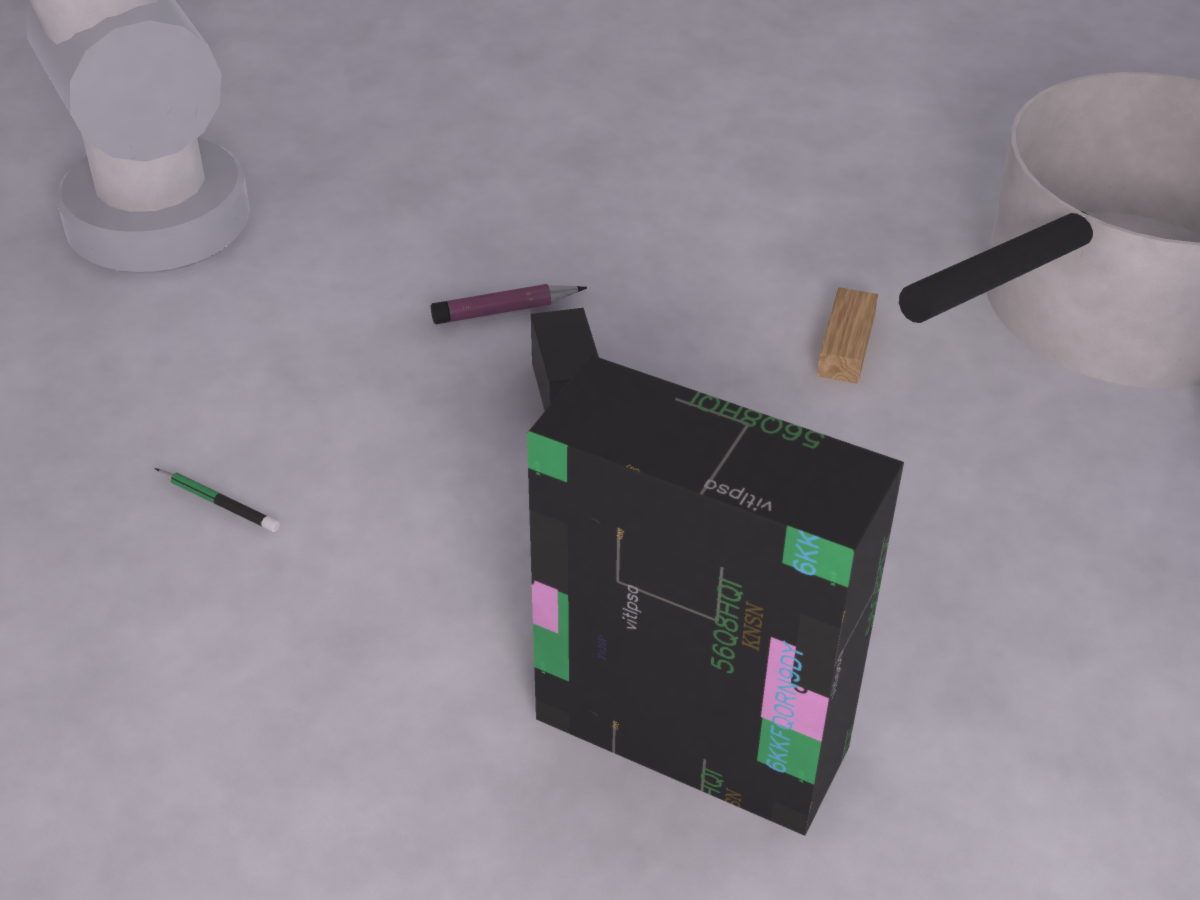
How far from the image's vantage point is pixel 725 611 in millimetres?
703

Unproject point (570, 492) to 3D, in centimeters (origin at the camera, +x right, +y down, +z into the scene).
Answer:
(-1.3, 1.9, 70.3)

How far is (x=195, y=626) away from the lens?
2.875ft

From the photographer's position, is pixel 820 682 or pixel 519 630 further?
pixel 519 630

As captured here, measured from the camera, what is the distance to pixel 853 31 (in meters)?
1.361

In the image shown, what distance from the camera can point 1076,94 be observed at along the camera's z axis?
1.091m

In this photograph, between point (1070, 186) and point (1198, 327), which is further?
point (1070, 186)

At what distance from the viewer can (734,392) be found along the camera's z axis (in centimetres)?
102.1

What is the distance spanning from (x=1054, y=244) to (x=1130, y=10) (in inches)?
21.90

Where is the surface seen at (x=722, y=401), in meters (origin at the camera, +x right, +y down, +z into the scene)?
(0.054, -0.021, 0.706)

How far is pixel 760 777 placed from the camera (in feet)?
2.522

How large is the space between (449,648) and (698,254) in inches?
15.34

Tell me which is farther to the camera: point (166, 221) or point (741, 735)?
point (166, 221)

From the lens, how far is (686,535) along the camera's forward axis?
0.684 m

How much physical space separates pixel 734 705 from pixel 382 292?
0.468 metres

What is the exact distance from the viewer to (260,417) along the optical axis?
3.282ft
